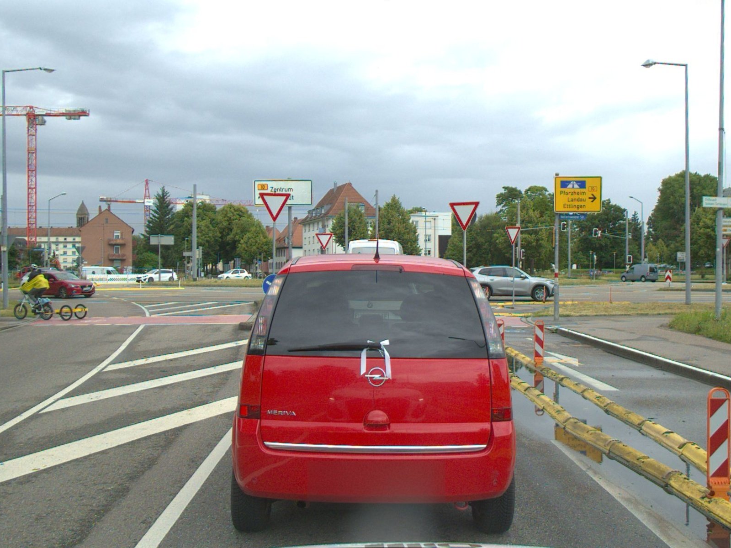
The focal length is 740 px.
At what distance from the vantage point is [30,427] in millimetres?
7490

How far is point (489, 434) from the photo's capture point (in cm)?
394

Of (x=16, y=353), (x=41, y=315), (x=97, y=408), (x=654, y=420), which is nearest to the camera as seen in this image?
(x=654, y=420)

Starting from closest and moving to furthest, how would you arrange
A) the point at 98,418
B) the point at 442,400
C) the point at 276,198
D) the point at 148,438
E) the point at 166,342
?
the point at 442,400
the point at 148,438
the point at 98,418
the point at 166,342
the point at 276,198

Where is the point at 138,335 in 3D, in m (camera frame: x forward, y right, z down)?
(18.61, -5.67, 1.47)

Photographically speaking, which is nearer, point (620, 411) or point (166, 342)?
point (620, 411)

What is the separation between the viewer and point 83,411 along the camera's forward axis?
27.7ft

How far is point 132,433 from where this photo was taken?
7080mm

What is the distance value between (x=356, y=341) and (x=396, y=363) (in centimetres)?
25

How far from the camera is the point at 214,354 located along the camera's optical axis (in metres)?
13.8

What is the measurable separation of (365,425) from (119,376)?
843cm

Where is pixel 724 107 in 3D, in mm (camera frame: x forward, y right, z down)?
(18345, 9041, -3998)

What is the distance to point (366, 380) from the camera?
390cm

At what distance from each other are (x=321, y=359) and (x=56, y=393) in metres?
7.03

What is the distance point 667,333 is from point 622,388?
7841 mm

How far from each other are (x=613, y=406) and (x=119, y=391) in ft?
20.4

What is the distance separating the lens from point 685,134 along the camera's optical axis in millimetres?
30082

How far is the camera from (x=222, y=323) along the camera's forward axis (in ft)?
72.7

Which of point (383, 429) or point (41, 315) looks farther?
point (41, 315)

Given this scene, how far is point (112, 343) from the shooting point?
16.6 m

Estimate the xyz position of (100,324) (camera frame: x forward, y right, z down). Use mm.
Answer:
(23388, -8327, 1513)

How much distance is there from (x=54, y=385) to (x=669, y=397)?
8.34 metres

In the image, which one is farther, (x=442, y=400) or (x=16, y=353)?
(x=16, y=353)
